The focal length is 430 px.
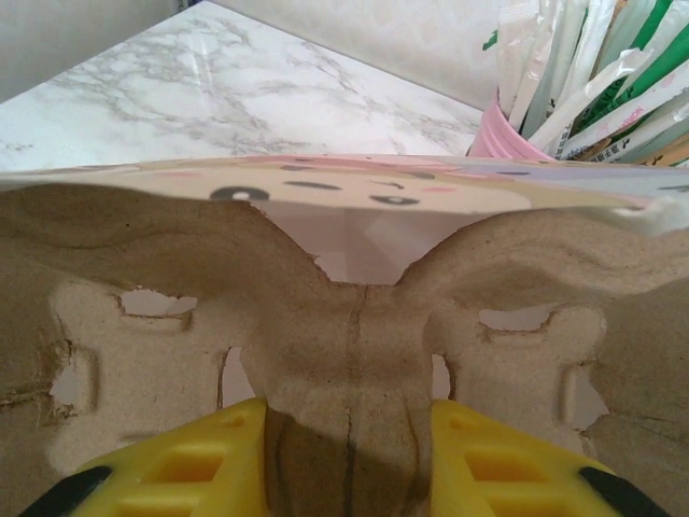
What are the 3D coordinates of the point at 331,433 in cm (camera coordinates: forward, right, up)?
(8.2, -0.3, -3.3)

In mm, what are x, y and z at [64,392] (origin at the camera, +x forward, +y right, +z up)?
(105, -70, -33)

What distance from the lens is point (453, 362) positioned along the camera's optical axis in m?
0.099

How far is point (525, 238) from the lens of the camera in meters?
0.083

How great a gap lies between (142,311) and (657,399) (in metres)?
0.129

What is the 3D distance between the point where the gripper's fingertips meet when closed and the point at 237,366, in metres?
0.029

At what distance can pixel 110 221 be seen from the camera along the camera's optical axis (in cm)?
8.2

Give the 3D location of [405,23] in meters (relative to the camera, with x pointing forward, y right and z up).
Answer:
(0.500, 0.072, 0.283)

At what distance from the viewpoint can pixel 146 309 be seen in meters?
0.101

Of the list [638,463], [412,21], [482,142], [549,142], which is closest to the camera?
[638,463]

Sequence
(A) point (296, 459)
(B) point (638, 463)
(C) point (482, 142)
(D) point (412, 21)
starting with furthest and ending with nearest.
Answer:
(D) point (412, 21)
(C) point (482, 142)
(B) point (638, 463)
(A) point (296, 459)

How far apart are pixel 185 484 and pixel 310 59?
55.0cm

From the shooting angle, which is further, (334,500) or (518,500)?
(334,500)

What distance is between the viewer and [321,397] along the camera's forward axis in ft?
0.272

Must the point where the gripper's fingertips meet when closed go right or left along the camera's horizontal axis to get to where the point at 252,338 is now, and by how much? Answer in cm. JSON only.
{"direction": "left", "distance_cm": 2.1}

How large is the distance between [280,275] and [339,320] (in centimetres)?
1.5

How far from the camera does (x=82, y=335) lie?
0.336 ft

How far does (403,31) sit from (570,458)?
1.773 ft

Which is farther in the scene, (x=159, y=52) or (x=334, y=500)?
(x=159, y=52)

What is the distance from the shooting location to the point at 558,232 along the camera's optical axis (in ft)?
0.273

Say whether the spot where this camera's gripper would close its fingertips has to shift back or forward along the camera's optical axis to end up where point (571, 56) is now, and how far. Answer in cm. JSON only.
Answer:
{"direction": "forward", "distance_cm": 9.6}

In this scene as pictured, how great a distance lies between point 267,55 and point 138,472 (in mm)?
552

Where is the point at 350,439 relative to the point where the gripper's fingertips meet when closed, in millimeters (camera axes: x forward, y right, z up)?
(-11, 1, 1)

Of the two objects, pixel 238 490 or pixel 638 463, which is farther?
pixel 638 463

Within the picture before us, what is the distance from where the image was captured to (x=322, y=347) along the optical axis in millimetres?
85

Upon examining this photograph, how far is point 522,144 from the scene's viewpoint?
0.218 m

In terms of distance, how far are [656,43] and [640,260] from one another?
0.151m
